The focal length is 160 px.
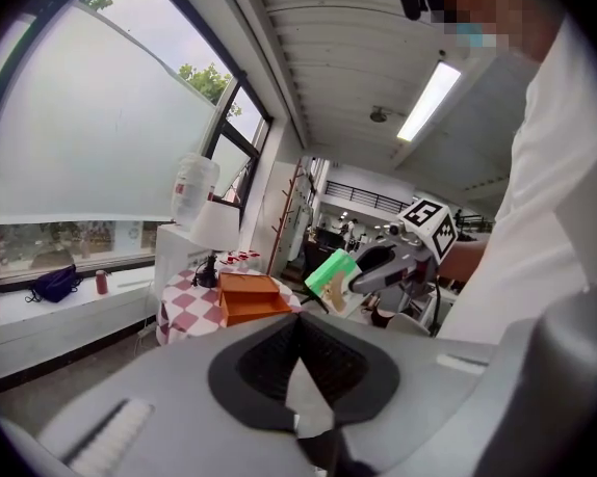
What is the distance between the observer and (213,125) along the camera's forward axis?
1253 mm

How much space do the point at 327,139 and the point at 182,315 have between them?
355.8 centimetres

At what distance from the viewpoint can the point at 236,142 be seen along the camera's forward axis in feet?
5.533

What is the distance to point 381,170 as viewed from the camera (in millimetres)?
2928

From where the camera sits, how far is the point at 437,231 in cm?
18.1

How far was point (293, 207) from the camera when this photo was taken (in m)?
2.341

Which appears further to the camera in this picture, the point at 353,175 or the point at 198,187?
the point at 353,175

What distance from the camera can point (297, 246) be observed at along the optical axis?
140.96 inches

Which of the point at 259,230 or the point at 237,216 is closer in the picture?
the point at 237,216

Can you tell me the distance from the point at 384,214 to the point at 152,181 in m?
6.303

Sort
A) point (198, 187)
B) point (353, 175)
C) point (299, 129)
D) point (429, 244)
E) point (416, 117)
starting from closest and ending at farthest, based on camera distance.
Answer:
point (429, 244) → point (198, 187) → point (416, 117) → point (299, 129) → point (353, 175)

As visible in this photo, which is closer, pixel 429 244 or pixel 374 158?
pixel 429 244

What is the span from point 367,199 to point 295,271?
414.8 centimetres

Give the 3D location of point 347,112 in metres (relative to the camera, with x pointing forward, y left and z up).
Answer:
(1.923, -0.752, 1.878)

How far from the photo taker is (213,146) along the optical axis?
1.334 m

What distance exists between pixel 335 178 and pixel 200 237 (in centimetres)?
594.6

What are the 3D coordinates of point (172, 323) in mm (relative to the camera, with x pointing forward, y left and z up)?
(361, 385, -263)

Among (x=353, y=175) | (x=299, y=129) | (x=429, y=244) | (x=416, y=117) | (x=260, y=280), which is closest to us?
(x=429, y=244)

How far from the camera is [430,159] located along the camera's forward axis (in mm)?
2236

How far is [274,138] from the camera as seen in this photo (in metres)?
2.101

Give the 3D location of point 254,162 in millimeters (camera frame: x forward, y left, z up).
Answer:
(2139, 649, 1132)

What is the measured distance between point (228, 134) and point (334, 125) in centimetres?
184.7

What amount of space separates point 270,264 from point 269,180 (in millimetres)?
1239
